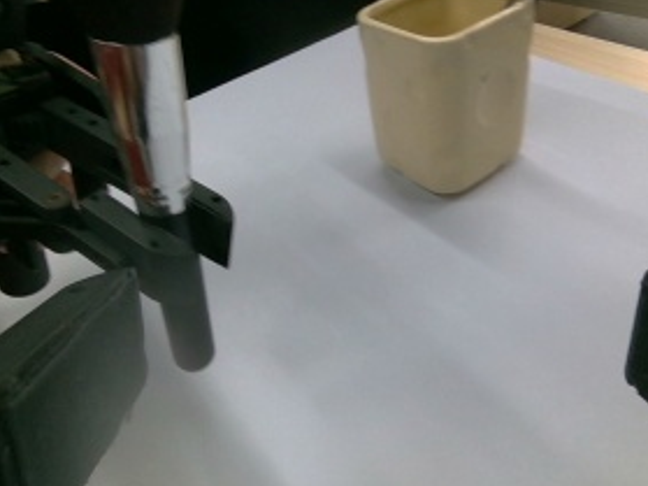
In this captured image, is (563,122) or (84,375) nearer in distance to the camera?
(84,375)

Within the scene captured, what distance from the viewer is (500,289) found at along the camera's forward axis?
270 mm

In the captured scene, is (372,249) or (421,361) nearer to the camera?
(421,361)

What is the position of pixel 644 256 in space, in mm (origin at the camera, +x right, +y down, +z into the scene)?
(173, 8, 266)

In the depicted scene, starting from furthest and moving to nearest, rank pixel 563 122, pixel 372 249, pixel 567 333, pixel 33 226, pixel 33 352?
1. pixel 563 122
2. pixel 372 249
3. pixel 567 333
4. pixel 33 226
5. pixel 33 352

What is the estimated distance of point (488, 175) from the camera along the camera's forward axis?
341 millimetres

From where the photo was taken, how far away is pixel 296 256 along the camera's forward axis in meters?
0.320

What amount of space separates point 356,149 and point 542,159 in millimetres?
136

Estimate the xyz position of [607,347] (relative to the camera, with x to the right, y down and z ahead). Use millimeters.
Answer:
(134, 49, 233)

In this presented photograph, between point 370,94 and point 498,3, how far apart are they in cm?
9.2

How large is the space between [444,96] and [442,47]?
0.091ft

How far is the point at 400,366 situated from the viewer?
248 millimetres

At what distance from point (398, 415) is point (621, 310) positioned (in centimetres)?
12.4

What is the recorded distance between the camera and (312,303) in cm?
29.0

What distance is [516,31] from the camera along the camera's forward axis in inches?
10.79

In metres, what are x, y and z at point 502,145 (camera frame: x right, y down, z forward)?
(0.115, -0.063, 0.323)

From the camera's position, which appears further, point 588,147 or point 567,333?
point 588,147

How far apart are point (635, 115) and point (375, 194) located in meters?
0.199

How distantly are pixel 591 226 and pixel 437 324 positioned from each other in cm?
11.3

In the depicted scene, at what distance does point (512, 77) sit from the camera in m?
0.291

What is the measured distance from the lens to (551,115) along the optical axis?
0.379 m

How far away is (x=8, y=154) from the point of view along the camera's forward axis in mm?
163

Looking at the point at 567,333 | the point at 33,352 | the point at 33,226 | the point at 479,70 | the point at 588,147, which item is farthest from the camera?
the point at 588,147
